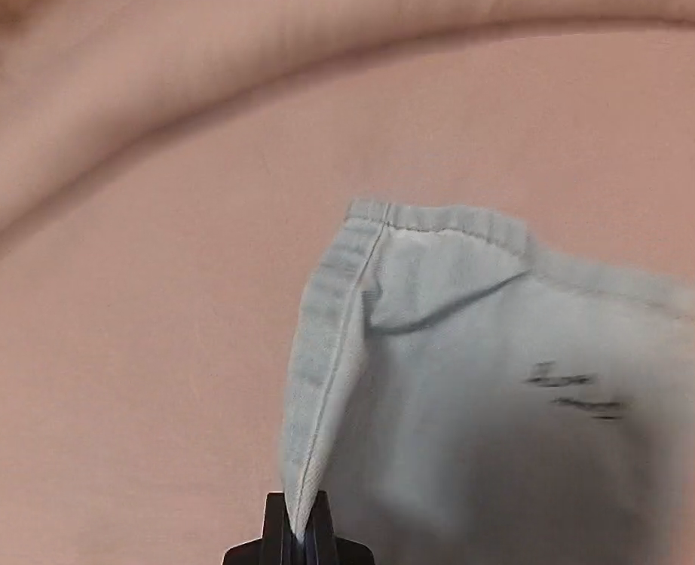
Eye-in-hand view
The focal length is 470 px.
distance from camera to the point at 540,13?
Roughly 24.6 cm.
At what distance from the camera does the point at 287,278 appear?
Roughly 20.6 cm.
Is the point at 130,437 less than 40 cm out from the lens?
Yes.
